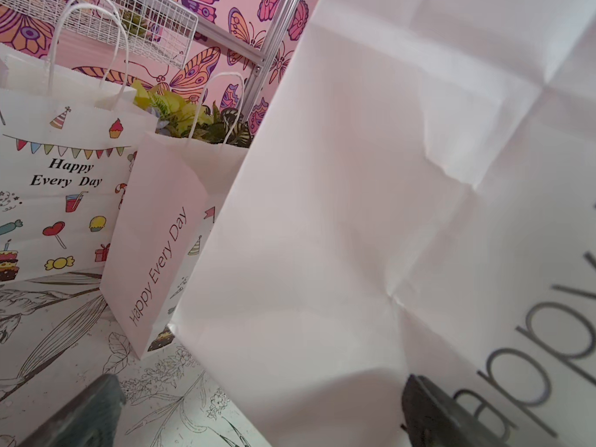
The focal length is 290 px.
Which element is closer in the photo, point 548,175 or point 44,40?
point 548,175

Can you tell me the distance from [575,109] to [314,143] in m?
0.071

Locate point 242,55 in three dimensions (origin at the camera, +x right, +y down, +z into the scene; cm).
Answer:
(-16.0, -43.6, 80.1)

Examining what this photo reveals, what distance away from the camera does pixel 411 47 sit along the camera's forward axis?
92mm

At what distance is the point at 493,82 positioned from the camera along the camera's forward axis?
9.3 centimetres

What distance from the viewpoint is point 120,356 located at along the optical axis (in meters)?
0.387

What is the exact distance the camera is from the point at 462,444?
0.252 feet

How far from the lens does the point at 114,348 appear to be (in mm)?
391

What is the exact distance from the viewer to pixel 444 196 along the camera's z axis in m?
0.096

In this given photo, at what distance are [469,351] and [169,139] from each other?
385 millimetres

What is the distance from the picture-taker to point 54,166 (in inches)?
13.18

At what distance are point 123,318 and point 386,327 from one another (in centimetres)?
43.4

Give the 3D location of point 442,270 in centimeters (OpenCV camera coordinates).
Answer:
(4.4, 1.4, 9.7)

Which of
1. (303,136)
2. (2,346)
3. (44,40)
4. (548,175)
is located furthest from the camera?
(44,40)

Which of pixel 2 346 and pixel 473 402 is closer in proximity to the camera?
pixel 473 402

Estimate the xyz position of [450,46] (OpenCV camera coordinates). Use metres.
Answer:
(0.045, -0.049, 0.093)

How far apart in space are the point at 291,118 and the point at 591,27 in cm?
8.1

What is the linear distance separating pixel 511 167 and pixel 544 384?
0.182ft

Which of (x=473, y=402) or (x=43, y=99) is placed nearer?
(x=473, y=402)

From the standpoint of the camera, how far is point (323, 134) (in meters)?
0.105

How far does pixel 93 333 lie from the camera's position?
1.275ft

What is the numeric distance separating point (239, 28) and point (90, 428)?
2.802ft

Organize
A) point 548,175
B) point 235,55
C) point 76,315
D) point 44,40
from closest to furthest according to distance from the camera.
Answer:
point 548,175, point 76,315, point 44,40, point 235,55
